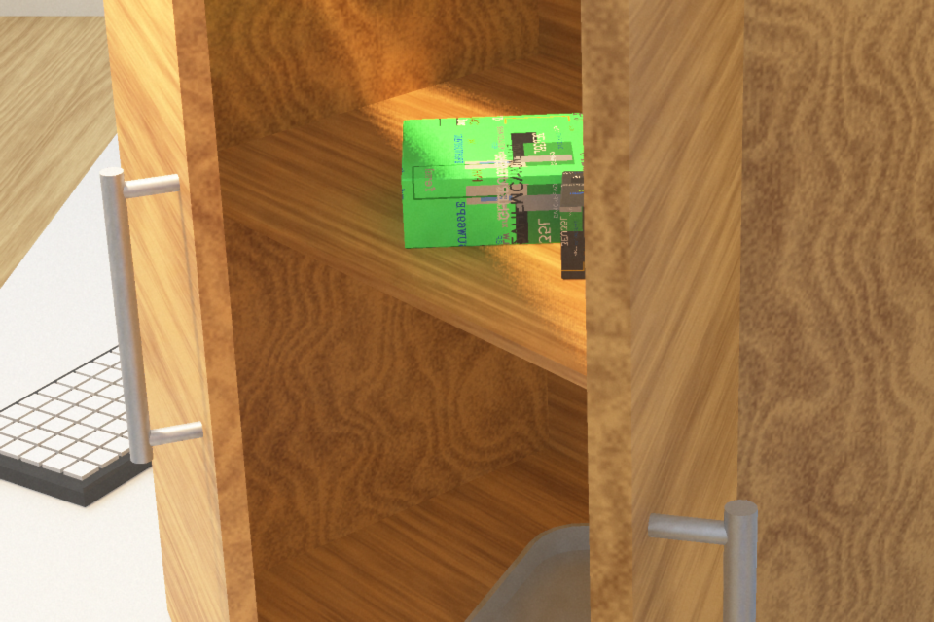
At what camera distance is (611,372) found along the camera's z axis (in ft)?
2.330

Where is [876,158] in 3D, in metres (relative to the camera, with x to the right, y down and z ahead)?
(0.171, -0.064, 0.964)

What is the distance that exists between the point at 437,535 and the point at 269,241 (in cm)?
22.8

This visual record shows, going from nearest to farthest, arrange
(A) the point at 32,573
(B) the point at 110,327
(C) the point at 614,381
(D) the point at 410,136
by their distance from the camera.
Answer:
(C) the point at 614,381
(D) the point at 410,136
(A) the point at 32,573
(B) the point at 110,327

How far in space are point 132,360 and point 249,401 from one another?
0.859 feet

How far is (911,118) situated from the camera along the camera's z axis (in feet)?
3.186

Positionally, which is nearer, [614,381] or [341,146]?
[614,381]

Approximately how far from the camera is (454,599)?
4.444ft

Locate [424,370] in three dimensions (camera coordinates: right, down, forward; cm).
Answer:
(-2.6, 3.7, 142.8)

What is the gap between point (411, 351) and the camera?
4.643 ft

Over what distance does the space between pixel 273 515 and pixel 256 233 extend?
182 mm

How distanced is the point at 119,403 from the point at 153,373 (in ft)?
1.099

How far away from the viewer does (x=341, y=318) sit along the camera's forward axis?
1370 millimetres

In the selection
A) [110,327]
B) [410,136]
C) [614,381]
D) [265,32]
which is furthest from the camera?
[110,327]

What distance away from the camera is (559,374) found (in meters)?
1.018

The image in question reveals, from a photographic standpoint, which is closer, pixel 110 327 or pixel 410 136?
pixel 410 136

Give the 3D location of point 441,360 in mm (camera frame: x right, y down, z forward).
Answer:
(-16, 31, 1434)

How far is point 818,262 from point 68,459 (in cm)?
69.2

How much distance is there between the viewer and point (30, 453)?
151.8cm

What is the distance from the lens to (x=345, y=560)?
139.9cm

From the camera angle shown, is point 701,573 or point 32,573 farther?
point 32,573

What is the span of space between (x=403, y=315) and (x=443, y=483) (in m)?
0.128

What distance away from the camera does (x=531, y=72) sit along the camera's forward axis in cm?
137.7
